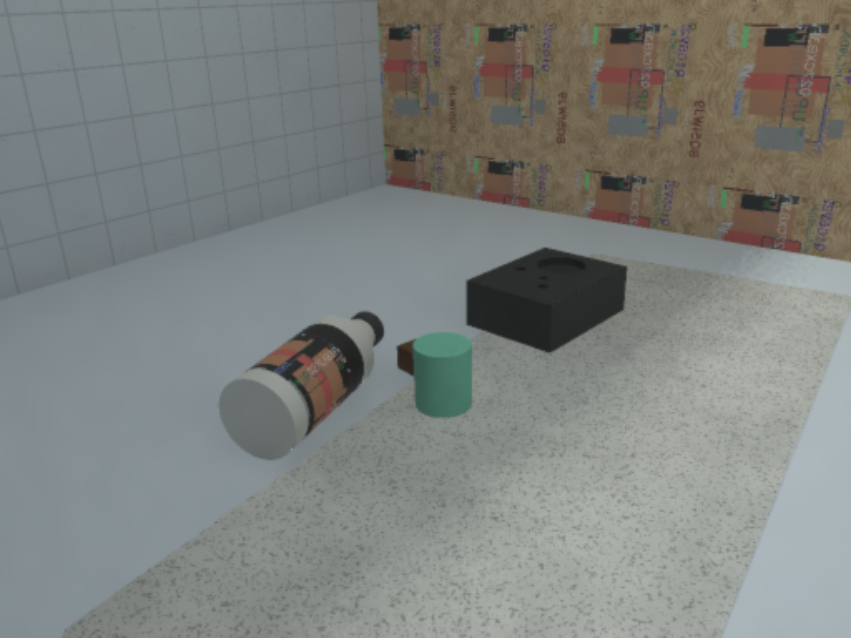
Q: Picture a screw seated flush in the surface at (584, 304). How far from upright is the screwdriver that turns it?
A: approximately 90 deg
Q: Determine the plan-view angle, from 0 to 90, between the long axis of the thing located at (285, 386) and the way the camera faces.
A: approximately 24 deg
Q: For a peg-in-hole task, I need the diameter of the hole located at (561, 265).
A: approximately 4.6 centimeters
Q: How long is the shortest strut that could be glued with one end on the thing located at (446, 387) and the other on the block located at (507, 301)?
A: approximately 9.9 centimeters
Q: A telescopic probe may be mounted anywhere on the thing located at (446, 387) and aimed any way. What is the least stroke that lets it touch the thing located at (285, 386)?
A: approximately 3.4 centimeters
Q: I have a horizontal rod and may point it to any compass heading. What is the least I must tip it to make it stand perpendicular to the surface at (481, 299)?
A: approximately 0 deg
